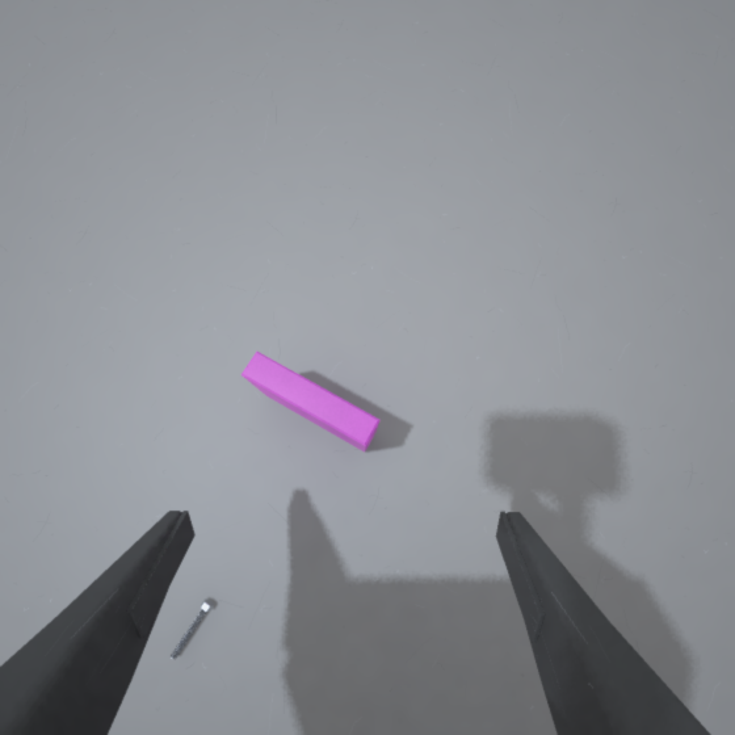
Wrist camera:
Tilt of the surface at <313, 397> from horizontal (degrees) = 0
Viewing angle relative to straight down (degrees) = 15
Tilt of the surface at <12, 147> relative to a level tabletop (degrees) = 0
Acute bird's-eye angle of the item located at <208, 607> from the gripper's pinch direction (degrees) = 58
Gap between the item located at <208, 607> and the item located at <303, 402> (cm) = 8.9
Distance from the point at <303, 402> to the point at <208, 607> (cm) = 10.1
